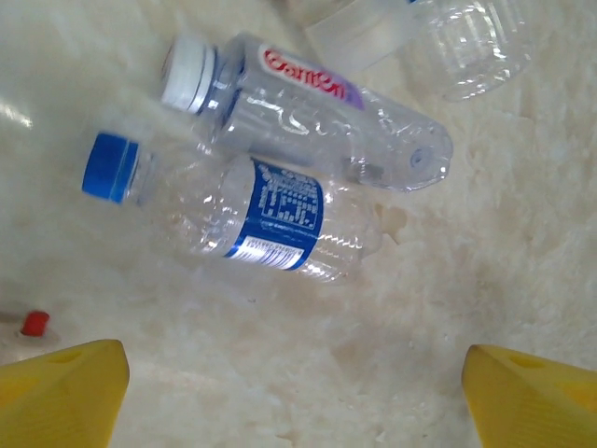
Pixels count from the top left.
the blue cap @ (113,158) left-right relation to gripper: left
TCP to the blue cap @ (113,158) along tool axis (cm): 8.7
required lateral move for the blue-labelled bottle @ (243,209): left
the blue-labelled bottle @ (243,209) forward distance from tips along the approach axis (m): 0.089
